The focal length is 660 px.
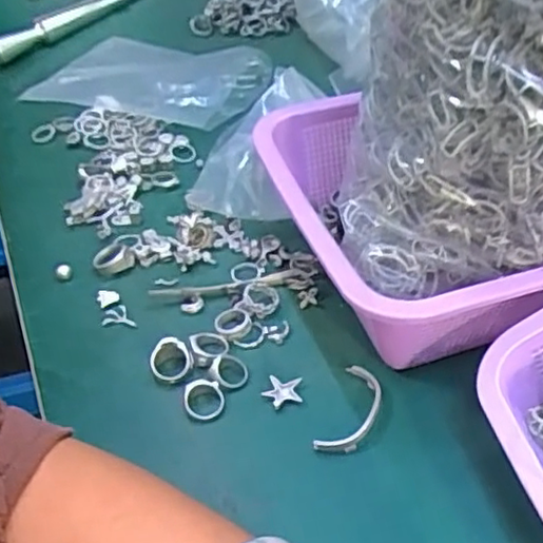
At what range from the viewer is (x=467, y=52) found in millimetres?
305

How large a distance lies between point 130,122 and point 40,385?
285mm

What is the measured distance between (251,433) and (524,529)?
0.535ft

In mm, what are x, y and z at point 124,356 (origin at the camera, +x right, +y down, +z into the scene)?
(-91, 57, 431)

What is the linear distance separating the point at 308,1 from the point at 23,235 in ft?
1.204

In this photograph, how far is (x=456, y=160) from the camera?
0.338 m

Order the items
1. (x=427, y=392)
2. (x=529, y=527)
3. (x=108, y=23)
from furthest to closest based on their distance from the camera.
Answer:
1. (x=108, y=23)
2. (x=427, y=392)
3. (x=529, y=527)

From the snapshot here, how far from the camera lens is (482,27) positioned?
0.302 m

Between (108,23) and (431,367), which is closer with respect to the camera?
(431,367)

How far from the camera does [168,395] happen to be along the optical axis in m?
0.404

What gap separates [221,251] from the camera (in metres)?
0.500

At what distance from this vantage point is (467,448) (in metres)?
0.359

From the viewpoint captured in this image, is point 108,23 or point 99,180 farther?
point 108,23

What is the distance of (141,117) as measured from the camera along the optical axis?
24.84 inches

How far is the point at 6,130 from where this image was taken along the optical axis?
63.0 cm

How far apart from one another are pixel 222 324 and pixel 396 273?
121mm

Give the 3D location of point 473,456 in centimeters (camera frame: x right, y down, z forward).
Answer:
(11.6, 10.5, 35.6)

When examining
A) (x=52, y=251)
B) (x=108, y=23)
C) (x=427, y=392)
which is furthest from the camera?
(x=108, y=23)

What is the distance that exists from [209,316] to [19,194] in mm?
218

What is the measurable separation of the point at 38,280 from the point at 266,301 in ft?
0.528

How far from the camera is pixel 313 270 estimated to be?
1.555 ft

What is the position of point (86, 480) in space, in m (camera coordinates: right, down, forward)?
(-0.078, 0.090, 0.280)

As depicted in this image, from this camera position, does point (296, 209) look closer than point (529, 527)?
No
